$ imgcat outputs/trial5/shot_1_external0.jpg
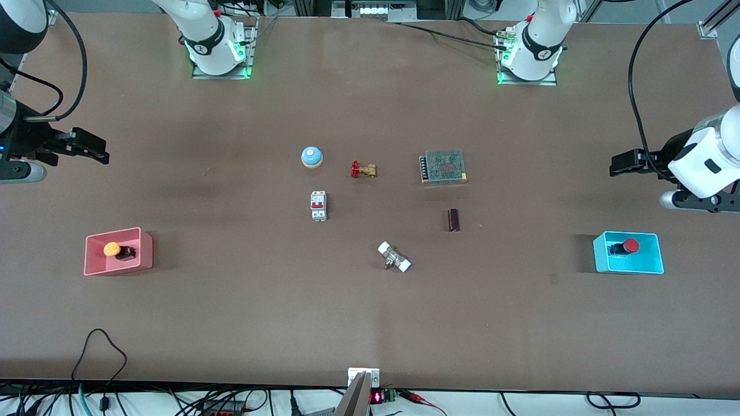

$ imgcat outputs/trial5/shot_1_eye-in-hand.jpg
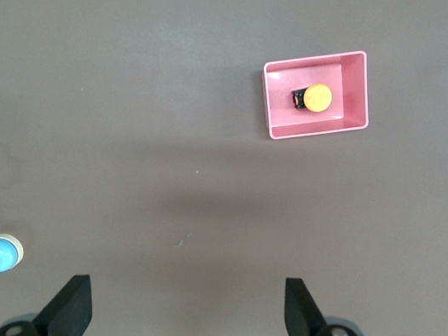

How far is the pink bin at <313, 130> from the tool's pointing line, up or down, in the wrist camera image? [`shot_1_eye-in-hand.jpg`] 2.9 inches up
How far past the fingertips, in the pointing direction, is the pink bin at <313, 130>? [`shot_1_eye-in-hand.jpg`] 13.3 inches
